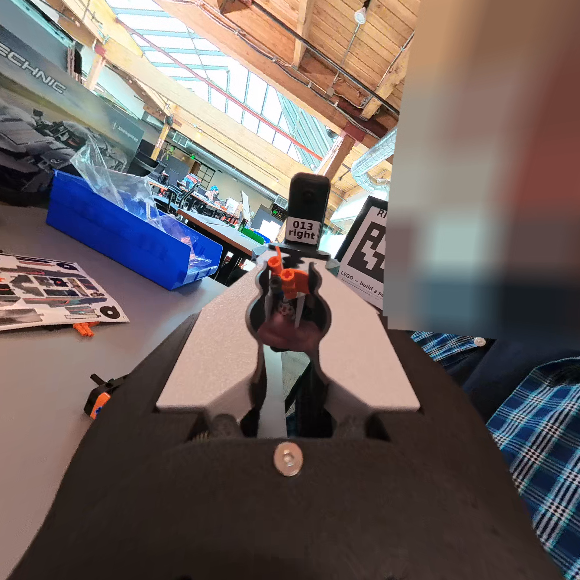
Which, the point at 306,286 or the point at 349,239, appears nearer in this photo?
the point at 306,286

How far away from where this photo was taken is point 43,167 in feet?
1.579

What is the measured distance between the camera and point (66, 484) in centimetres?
4.9

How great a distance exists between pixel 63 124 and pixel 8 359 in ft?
1.665

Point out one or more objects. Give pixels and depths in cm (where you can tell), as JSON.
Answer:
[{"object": "long black car chassis", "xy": [97, 404]}, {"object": "grey table", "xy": [37, 370], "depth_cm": 21.0}, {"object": "small orange lego assembly", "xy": [290, 279], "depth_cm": 14.4}, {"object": "sticker sheet", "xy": [47, 291], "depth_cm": 29.2}]

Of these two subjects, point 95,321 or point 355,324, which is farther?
point 95,321

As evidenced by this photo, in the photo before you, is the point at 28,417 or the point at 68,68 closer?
the point at 28,417

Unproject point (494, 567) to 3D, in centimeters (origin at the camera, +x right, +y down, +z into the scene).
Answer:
(3.1, 4.2, 3.7)

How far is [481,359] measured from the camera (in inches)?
10.48

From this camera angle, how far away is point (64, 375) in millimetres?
219

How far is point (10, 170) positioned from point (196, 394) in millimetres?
658

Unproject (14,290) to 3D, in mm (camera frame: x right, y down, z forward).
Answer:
(-302, 0, 268)

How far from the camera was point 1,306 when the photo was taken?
0.241m

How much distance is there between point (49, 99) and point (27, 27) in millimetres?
326

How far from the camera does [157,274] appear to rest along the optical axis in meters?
0.478

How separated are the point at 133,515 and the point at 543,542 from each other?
9.63 inches

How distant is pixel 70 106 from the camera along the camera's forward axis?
1.540ft

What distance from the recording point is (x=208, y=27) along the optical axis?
3.409 m
